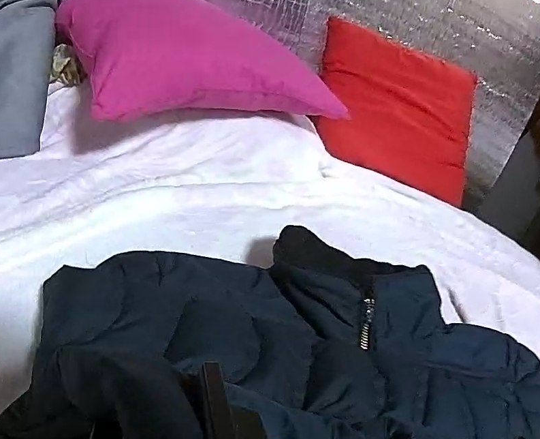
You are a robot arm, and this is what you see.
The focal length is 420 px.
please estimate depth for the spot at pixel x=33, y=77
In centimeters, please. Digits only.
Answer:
50
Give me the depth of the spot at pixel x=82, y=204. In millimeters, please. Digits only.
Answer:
398
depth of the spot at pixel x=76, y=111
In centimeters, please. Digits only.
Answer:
56
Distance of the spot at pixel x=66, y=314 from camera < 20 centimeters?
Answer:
No.
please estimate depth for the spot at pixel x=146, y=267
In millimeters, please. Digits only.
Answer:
315
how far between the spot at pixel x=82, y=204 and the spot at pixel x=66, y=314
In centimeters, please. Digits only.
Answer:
18
